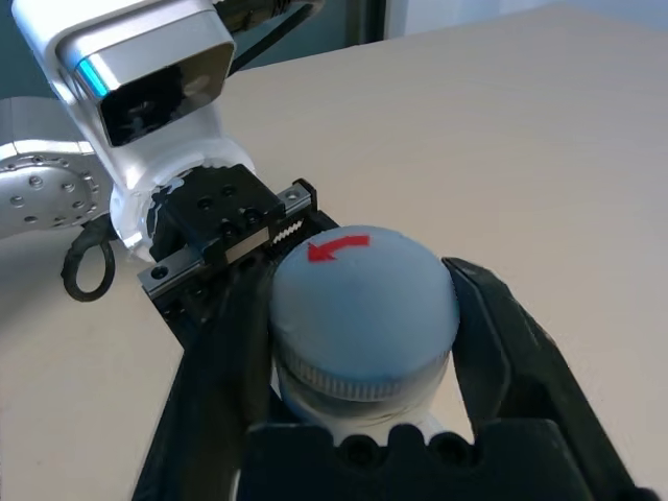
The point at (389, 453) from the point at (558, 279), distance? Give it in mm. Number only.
370
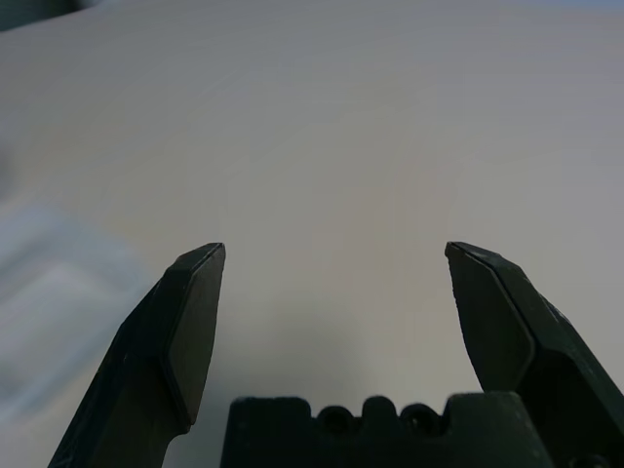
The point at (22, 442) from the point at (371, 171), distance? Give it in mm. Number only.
328
